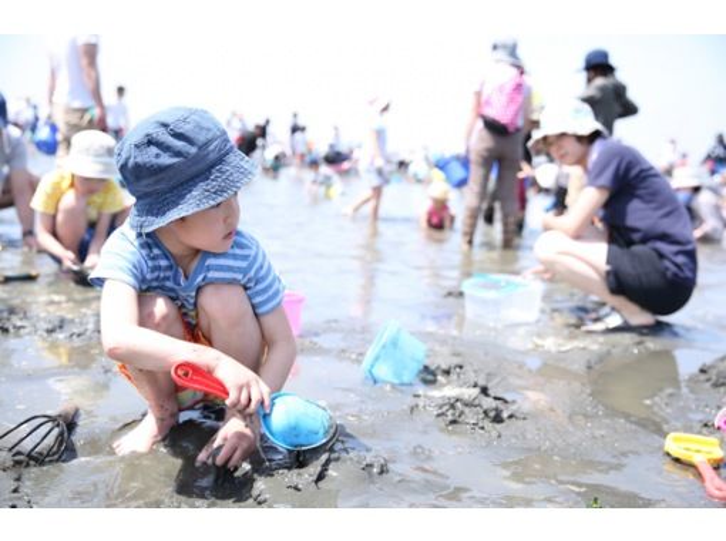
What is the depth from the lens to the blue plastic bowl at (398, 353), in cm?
288.9
